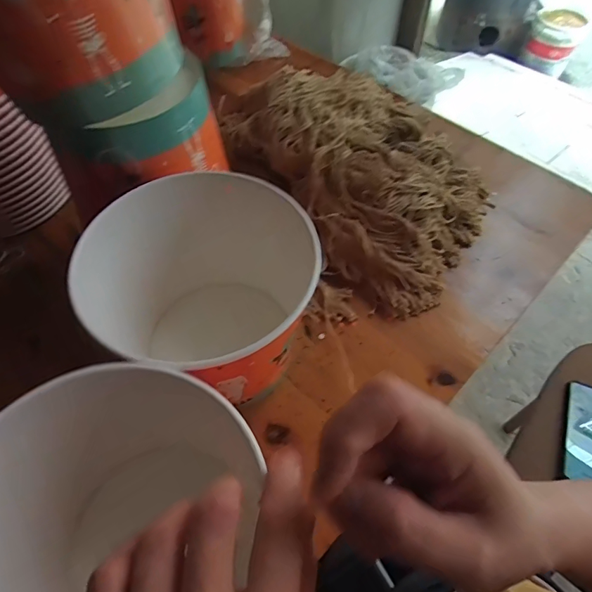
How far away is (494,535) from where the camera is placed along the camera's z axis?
6.13 inches

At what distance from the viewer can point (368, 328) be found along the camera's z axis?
0.41m

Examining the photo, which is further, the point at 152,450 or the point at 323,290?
the point at 323,290

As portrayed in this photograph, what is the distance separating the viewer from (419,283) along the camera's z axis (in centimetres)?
41.4

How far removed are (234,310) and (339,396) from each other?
12.8 centimetres

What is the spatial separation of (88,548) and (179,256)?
224mm

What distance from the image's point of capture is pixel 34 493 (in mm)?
256

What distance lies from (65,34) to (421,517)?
30.7 cm

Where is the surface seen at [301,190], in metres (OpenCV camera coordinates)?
(0.007, -0.118, 0.474)

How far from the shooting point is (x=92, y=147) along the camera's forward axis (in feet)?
1.01

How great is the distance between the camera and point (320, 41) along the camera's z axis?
1.25 metres

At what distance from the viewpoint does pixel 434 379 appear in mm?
380

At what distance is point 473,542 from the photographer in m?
0.15

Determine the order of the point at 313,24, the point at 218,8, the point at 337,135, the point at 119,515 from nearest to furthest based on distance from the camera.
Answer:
the point at 119,515
the point at 337,135
the point at 218,8
the point at 313,24

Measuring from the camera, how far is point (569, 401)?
0.67 m

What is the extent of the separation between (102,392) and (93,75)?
0.684ft

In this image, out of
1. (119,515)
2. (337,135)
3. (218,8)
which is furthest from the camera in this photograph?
(218,8)

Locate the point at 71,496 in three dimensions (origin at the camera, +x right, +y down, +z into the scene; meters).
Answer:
(-0.141, 0.126, 0.268)

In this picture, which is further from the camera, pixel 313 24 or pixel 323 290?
pixel 313 24

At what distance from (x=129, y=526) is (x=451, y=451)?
22.9 cm

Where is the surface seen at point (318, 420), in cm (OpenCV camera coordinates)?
(1.9, 10.6, 36.4)

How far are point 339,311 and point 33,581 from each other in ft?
0.97

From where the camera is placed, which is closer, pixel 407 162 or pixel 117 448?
pixel 117 448
